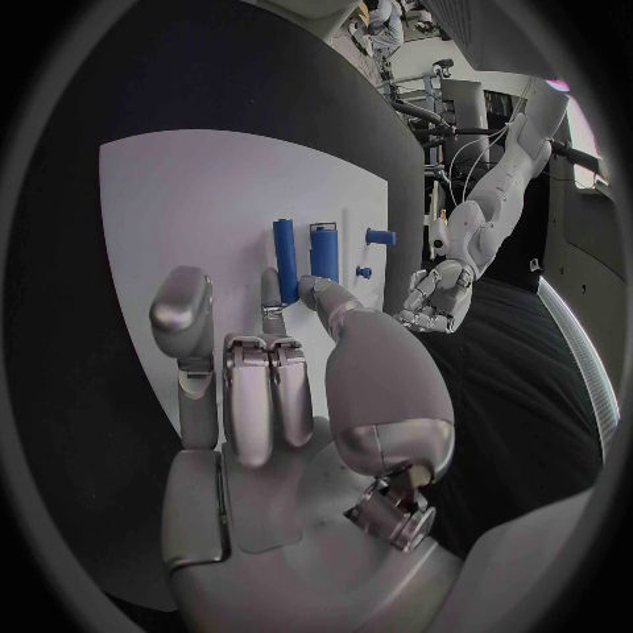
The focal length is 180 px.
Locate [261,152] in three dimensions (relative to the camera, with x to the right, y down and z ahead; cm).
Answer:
(-4.1, -10.7, 11.8)

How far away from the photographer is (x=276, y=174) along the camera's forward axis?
5.21 inches

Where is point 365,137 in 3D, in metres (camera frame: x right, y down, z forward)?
(0.083, -0.223, 0.217)

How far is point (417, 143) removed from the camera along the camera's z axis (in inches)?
16.29

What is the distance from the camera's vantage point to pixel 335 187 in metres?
0.187

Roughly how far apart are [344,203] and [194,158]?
0.559 feet

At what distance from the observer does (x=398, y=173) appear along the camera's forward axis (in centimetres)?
33.0

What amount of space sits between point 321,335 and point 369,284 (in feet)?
0.412

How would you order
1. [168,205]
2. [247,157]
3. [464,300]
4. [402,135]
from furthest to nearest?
[402,135] → [464,300] → [247,157] → [168,205]

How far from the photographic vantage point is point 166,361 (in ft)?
0.324

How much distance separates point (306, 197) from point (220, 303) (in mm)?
114

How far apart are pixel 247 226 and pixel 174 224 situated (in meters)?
0.054

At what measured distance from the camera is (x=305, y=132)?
5.59 inches

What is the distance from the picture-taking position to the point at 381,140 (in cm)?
25.4

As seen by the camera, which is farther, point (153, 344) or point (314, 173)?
point (314, 173)

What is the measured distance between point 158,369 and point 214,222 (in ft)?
0.303

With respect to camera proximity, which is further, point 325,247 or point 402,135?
point 402,135

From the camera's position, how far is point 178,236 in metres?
0.092

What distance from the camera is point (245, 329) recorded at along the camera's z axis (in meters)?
0.144

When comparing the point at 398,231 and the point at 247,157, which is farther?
the point at 398,231

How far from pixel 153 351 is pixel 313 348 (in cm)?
16.5

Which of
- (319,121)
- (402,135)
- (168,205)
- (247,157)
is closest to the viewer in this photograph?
(168,205)

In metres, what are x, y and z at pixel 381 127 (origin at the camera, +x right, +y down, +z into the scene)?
(0.129, -0.284, 0.246)
